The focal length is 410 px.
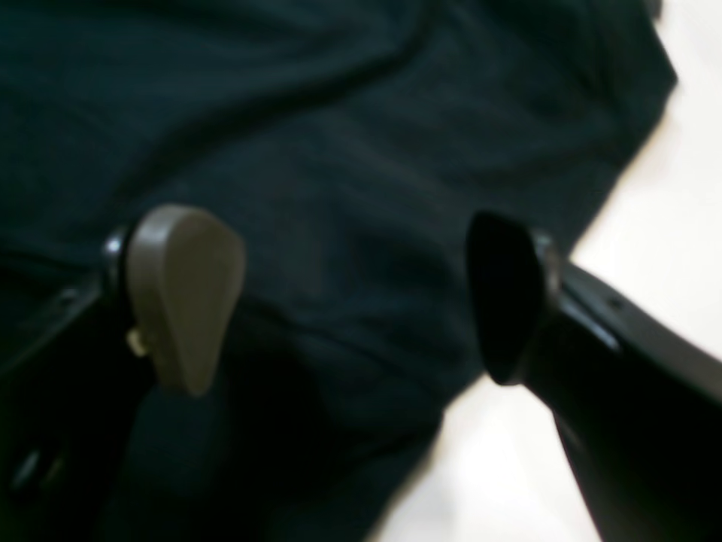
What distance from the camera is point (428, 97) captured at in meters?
0.161

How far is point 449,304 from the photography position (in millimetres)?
142

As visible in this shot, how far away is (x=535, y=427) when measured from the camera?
140mm

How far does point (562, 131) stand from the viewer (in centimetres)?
16.2

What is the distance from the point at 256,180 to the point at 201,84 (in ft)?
0.141

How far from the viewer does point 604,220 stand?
15.1cm

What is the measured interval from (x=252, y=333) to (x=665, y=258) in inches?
5.74

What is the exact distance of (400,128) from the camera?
0.158 m

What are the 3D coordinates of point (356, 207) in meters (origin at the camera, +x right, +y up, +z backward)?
(-0.002, 0.022, -0.144)

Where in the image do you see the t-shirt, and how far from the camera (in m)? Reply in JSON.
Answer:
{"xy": [329, 150], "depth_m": 0.151}

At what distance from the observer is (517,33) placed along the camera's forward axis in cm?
17.2

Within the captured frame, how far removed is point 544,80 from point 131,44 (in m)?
0.162

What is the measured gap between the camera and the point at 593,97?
0.548ft

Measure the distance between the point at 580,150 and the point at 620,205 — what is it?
26 mm

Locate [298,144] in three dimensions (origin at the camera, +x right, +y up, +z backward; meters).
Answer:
(-0.023, 0.046, -0.151)
